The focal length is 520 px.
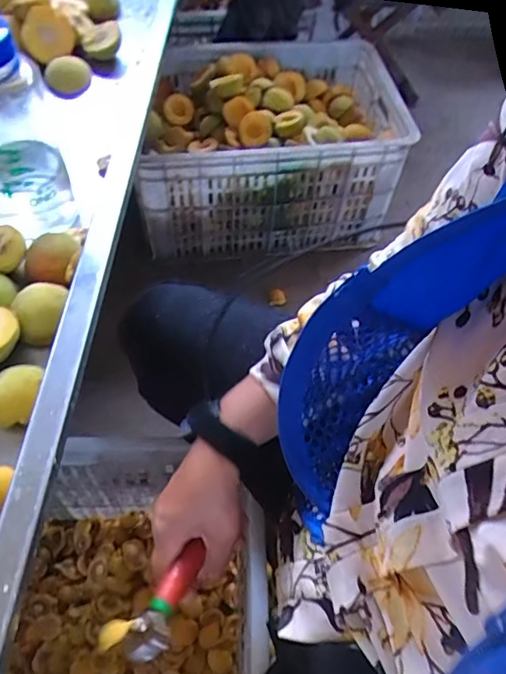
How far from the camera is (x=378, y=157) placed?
0.937 meters

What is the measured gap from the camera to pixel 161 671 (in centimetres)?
64.1

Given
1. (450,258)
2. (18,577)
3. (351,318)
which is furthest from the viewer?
(18,577)

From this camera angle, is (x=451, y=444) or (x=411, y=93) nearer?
(x=451, y=444)

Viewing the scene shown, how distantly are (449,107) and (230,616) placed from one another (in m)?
1.367

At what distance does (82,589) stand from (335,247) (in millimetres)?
821

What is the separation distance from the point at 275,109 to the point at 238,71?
0.343ft

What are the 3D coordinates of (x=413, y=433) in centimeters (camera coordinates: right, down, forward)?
(9.5, 5.7, 30.6)

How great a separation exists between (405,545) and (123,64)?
2.502 ft

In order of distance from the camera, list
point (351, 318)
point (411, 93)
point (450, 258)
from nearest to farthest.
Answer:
point (450, 258) < point (351, 318) < point (411, 93)

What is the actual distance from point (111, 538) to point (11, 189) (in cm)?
51.1

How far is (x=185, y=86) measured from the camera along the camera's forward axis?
107.6 cm

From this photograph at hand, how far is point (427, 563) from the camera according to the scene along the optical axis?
263mm

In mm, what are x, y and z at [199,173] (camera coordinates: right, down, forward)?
(-93, -287, 909)

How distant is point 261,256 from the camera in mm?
1149

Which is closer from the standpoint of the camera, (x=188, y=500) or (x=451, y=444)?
(x=451, y=444)

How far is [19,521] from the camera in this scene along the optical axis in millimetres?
366

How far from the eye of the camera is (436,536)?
0.265m

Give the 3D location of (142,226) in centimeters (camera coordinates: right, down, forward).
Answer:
(-21.4, -21.6, 100.9)

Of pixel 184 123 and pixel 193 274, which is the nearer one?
pixel 184 123

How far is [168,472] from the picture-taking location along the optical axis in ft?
2.104

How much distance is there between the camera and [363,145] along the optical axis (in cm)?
91.2

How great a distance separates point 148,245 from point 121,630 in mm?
765
